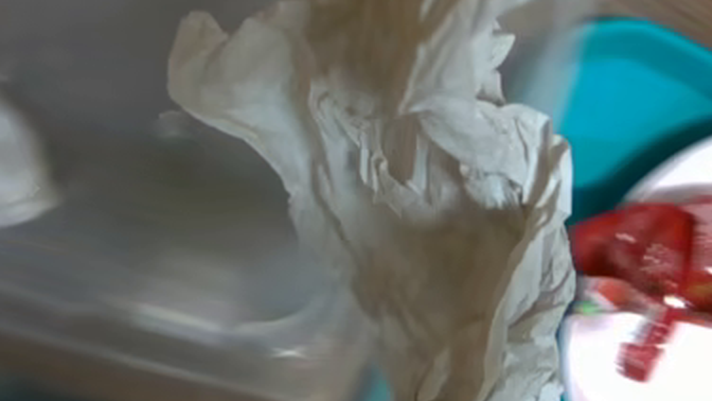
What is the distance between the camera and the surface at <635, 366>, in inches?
approximately 10 in
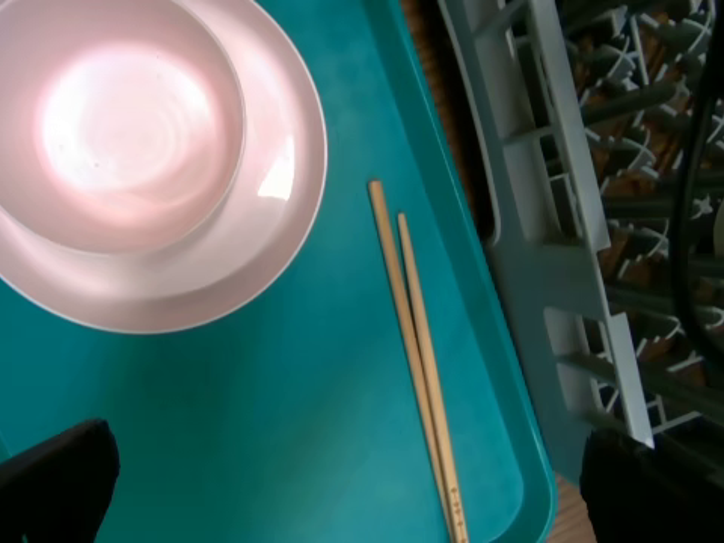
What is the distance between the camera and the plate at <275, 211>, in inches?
approximately 11 in
